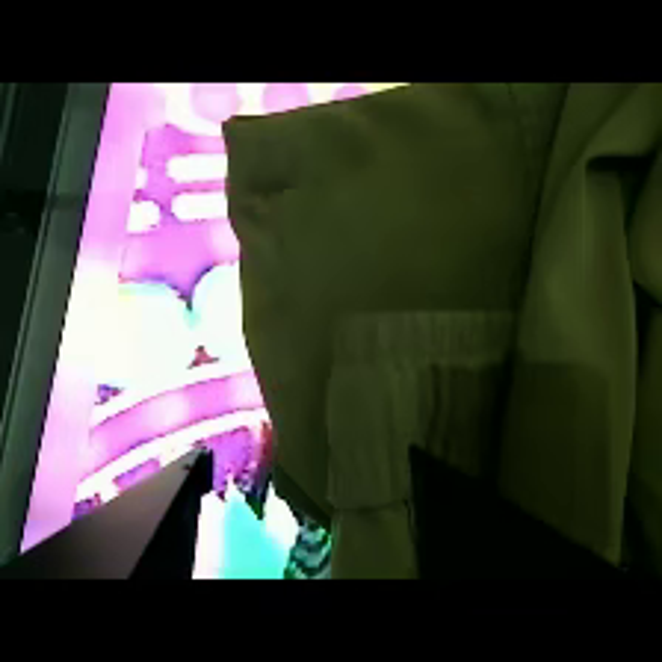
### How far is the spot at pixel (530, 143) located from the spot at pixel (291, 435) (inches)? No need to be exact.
Around 4 in, point to point.

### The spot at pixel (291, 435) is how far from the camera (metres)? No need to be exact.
Roughly 0.21 m from the viewpoint.

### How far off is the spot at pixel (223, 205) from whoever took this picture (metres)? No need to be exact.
0.23 m, roughly.

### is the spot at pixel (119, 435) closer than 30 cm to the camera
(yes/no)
yes

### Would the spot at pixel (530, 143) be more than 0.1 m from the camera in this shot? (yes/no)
yes

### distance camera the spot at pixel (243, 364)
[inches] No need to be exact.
About 9 in from the camera.

